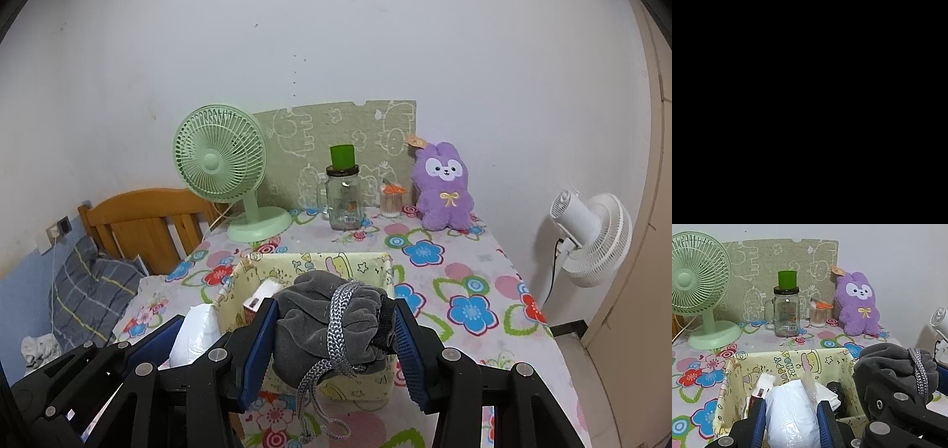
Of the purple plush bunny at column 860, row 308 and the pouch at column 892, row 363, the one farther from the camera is the purple plush bunny.
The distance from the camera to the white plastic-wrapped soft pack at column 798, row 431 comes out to 9.4 centimeters.
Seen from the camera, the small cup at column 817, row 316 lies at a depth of 63.8 centimeters.
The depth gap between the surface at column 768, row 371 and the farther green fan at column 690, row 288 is 6.9 centimeters.
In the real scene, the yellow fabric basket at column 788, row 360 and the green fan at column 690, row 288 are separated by 28.5 centimeters, point to point.
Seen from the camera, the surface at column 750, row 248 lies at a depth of 58.1 centimeters.
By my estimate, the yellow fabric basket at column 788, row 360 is 31.9 centimeters from the camera.
